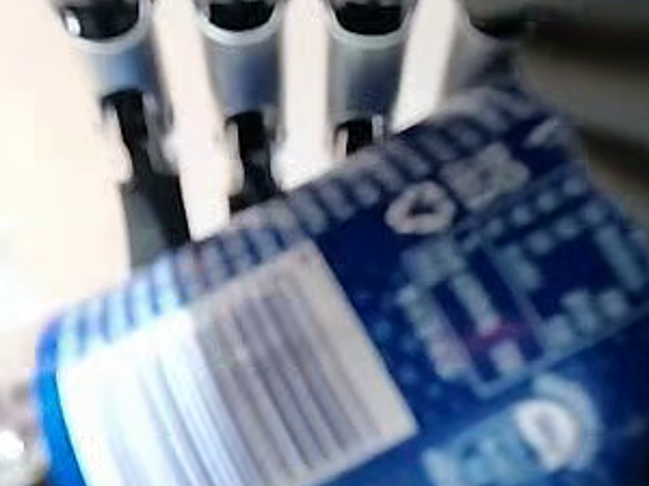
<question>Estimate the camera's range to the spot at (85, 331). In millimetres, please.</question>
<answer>97</answer>
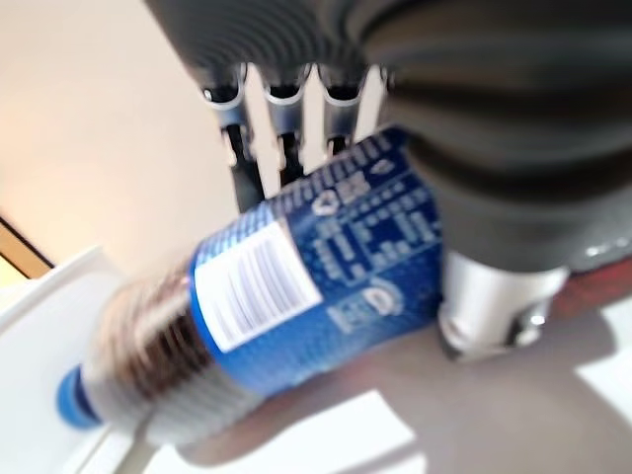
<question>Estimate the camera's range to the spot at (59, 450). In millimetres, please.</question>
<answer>133</answer>
